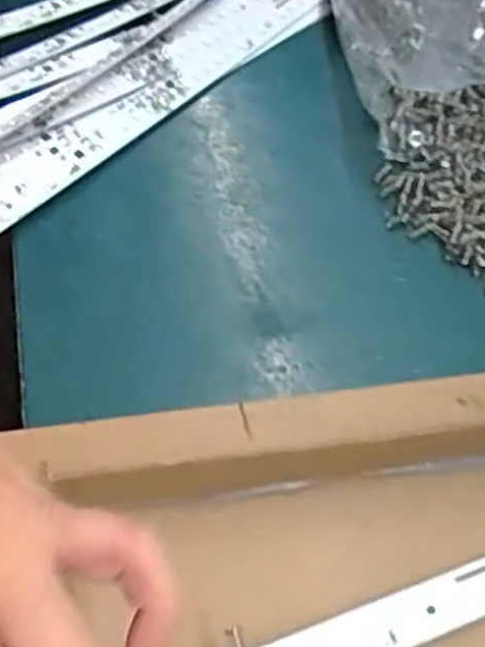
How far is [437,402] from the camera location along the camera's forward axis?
0.344m

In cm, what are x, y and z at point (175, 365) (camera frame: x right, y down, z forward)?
(-3.2, 1.9, 34.4)

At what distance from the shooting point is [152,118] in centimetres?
41.7

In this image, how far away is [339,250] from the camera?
38.9 centimetres

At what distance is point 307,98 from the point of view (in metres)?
0.450

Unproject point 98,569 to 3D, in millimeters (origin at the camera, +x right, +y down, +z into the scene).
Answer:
(-41, 68, 206)

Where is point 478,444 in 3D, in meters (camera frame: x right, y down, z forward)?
(0.091, 0.047, 0.316)

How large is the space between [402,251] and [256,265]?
0.076 m

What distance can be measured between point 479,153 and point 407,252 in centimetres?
7.6

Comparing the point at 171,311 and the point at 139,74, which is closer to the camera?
the point at 171,311

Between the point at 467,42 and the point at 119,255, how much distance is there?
24.4 cm

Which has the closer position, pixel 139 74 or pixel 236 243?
pixel 236 243

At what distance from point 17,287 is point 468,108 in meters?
0.272

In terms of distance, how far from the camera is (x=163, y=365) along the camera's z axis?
34.3 centimetres

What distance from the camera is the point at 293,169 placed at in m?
0.418

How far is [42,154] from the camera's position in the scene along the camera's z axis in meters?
0.385

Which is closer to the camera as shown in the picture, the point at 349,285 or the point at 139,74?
the point at 349,285

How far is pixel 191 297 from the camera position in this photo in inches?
14.41

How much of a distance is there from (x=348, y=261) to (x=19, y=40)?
0.243 meters

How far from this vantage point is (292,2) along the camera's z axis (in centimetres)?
47.9

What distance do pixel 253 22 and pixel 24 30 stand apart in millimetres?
143
